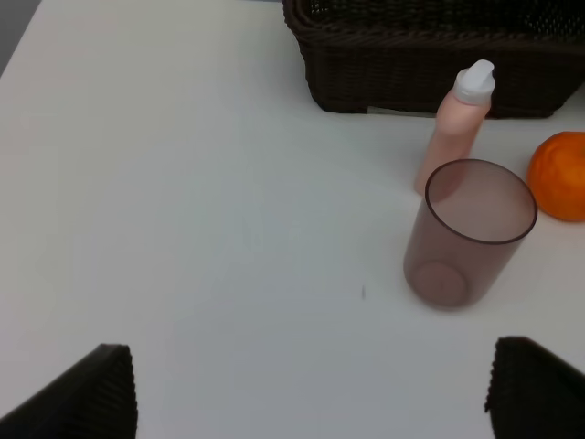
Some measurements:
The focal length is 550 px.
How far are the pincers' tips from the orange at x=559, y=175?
37.4 centimeters
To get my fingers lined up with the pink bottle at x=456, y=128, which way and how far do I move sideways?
right by 11.6 centimeters
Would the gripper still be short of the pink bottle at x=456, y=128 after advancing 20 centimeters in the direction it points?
yes
